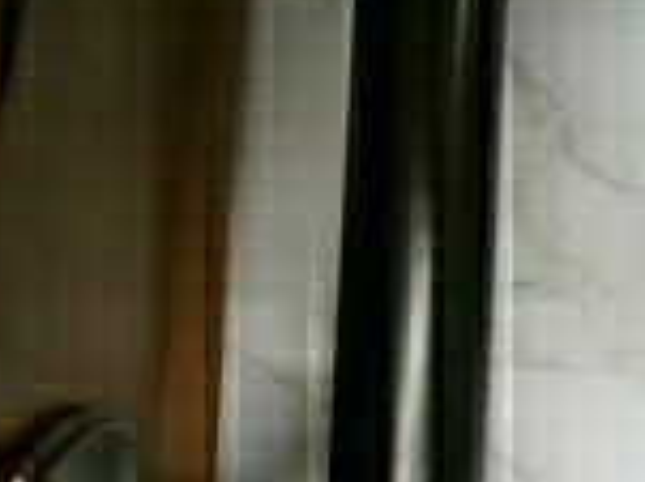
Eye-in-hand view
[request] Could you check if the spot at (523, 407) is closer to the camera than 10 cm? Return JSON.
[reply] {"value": false}
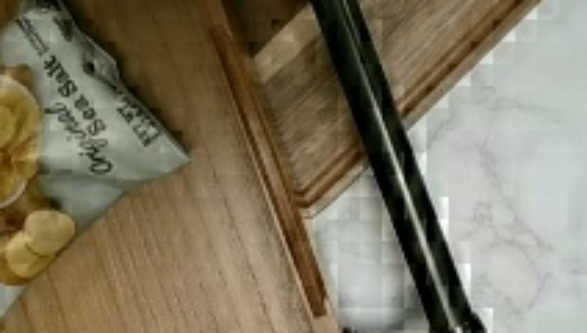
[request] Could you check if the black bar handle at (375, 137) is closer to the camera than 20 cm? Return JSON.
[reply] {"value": false}
